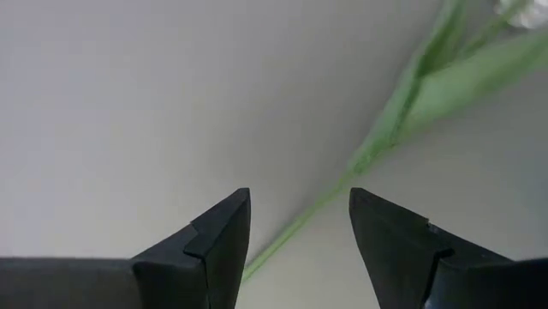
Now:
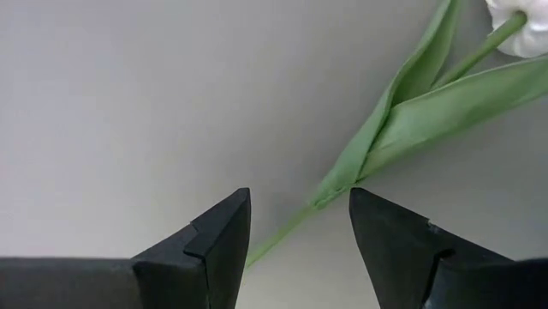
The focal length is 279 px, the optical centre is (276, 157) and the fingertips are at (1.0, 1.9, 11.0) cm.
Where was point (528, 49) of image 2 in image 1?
[535, 20]
